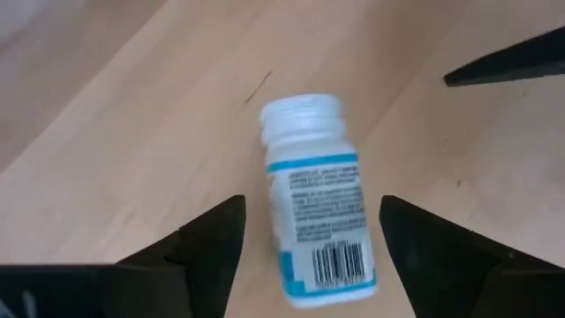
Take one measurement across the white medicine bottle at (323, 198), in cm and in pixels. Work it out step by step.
Physical size ≈ 3.8 cm
Opposite edges: (270, 207), (362, 192)
Apparent size = √((362 − 270)² + (207 − 192)²) = 93 px
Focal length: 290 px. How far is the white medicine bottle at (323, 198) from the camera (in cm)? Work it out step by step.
Distance from the camera = focal length × physical size ÷ apparent size = 290 × 3.8 ÷ 93 = 11.8 cm
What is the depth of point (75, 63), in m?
0.155
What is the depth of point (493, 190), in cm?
16.7
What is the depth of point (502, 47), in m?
0.174
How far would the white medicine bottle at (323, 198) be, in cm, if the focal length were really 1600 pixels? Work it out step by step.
Distance from the camera = focal length × physical size ÷ apparent size = 1600 × 3.8 ÷ 93 = 65.4 cm
